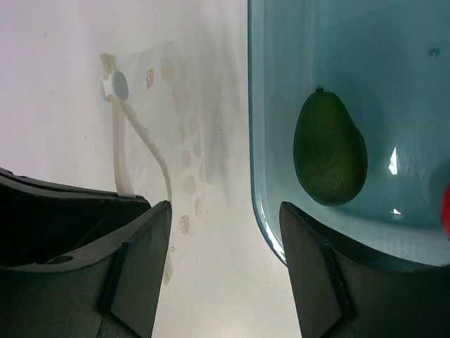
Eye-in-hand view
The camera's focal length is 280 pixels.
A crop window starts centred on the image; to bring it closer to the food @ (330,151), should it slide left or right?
right

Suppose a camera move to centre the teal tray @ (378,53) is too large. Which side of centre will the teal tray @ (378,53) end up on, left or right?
left

